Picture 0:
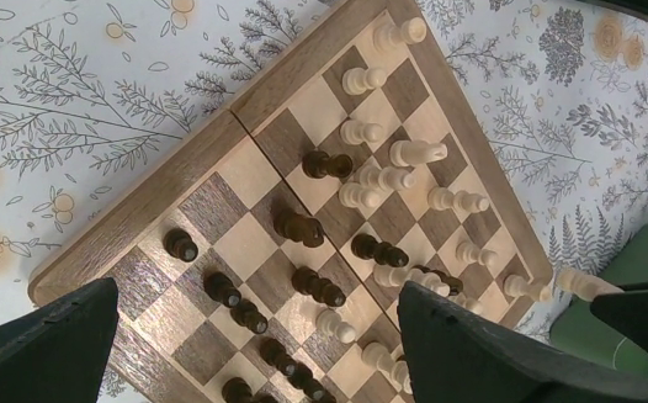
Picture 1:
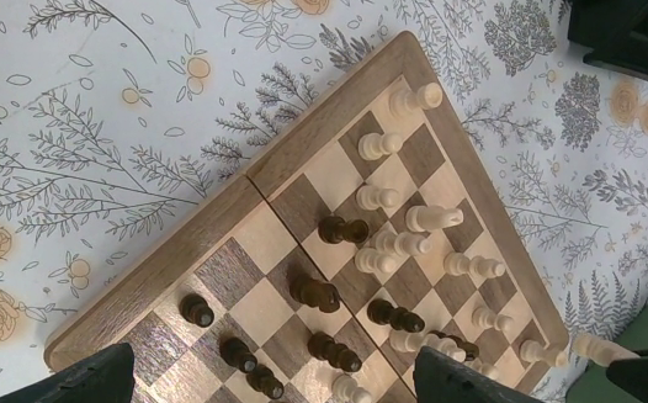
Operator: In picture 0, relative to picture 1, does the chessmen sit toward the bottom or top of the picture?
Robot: Top
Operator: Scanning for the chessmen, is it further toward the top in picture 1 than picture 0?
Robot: No
